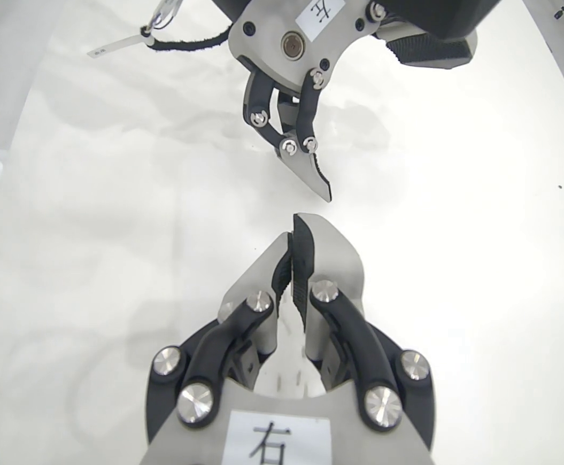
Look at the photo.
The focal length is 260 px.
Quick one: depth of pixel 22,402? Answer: Roughly 5.2 inches.
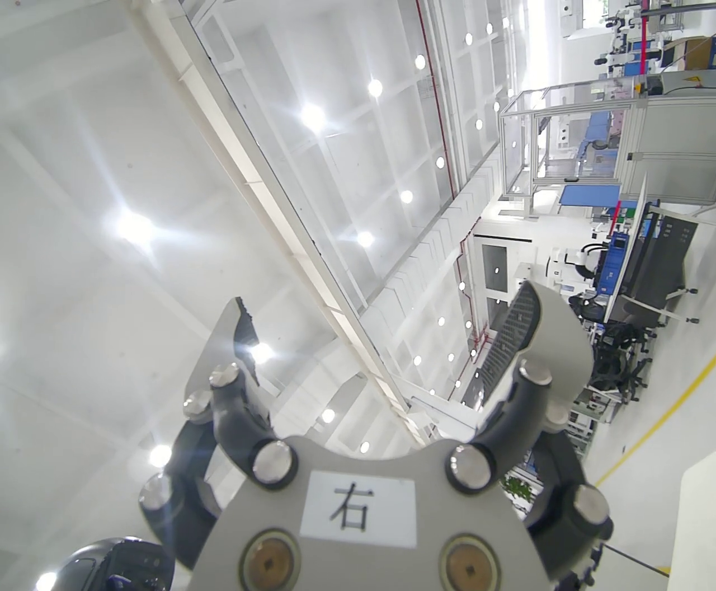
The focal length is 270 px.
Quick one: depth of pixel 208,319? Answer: Roughly 113.0 inches.
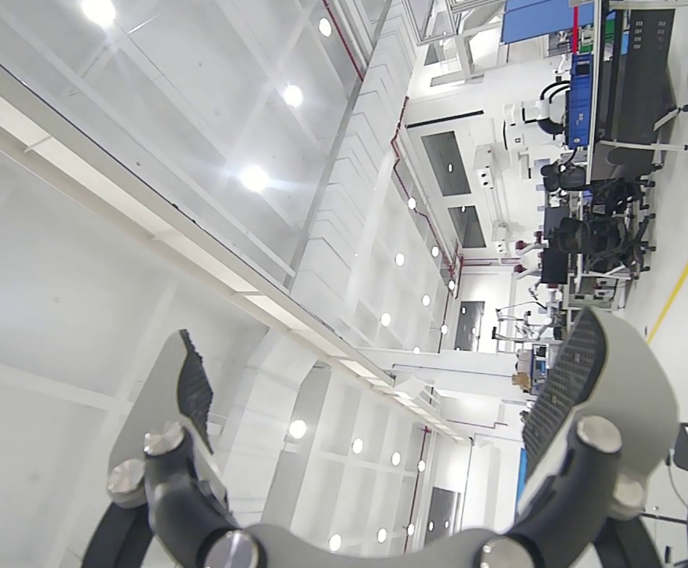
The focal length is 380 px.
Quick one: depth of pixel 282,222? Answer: Roughly 212.6 inches.
